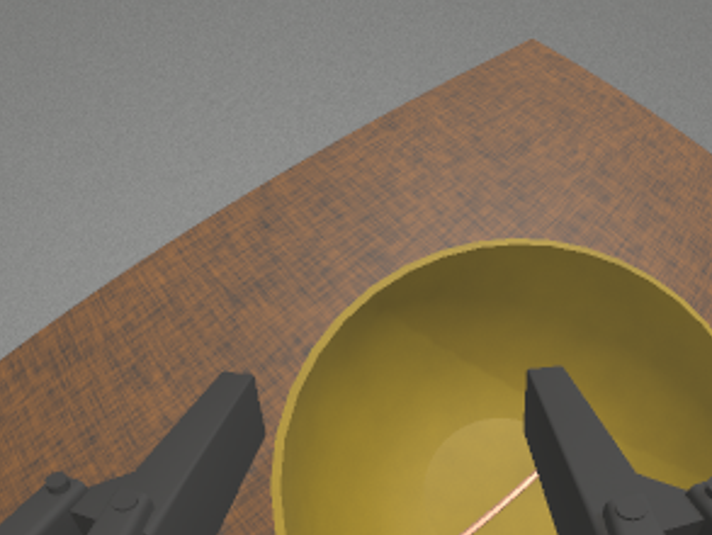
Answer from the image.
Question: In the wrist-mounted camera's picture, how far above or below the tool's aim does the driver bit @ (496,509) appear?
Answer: 9.8 centimeters down

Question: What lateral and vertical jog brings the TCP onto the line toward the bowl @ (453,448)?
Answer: 2.2 centimeters right, 8.1 centimeters down

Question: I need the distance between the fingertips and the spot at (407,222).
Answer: About 19.0 centimeters

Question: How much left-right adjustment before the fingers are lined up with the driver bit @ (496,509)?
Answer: 4.0 centimeters right

